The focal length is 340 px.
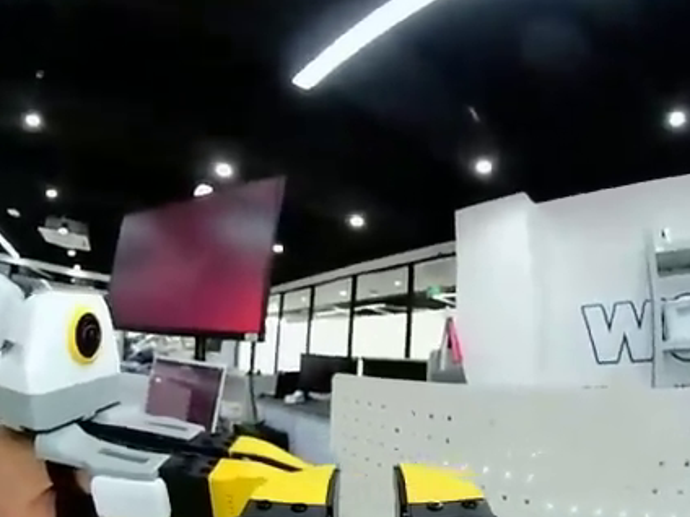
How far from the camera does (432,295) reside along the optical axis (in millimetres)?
3928

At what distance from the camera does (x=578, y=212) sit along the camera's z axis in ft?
7.72

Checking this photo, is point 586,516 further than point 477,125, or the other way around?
point 477,125

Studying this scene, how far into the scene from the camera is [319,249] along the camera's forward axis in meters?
5.40

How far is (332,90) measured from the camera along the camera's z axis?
2.46 meters

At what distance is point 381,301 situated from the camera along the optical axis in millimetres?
4550

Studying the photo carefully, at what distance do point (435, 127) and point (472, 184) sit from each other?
2.886ft

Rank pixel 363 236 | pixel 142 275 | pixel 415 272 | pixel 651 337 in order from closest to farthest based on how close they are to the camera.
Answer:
pixel 142 275 < pixel 651 337 < pixel 415 272 < pixel 363 236

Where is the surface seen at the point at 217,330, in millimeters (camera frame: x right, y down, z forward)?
(-265, 143, 665)

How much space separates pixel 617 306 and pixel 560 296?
0.49 meters

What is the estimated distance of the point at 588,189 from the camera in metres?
2.40

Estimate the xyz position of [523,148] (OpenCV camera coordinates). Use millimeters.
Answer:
(1551, -1032, 2674)

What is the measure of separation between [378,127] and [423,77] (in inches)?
27.07

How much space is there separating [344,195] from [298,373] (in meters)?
2.03

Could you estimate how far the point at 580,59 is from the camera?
163.7 cm

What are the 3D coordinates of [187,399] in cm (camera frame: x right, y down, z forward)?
(-40.5, 34.2, 75.6)

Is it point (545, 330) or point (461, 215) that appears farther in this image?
point (461, 215)

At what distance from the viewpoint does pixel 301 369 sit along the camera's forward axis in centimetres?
290.9

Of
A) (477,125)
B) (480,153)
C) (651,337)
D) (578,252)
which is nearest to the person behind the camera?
(651,337)

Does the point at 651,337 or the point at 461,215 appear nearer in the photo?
the point at 651,337

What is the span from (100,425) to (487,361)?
269.1 centimetres

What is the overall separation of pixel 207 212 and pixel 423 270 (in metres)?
3.60

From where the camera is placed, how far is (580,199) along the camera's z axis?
92.76 inches
